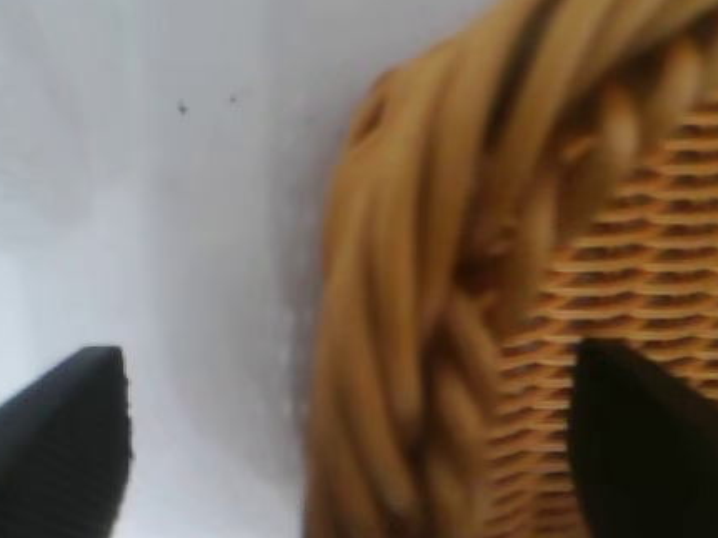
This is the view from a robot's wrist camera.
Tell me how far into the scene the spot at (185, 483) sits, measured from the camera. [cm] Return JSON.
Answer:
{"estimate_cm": 17.9}
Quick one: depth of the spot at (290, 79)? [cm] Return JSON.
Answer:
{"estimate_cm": 15.3}
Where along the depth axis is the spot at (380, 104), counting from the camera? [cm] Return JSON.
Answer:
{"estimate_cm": 15.6}
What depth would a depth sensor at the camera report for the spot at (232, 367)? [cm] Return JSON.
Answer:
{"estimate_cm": 17.2}
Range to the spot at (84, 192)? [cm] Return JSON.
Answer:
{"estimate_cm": 14.7}
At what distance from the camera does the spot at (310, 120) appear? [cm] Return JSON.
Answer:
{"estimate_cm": 15.7}
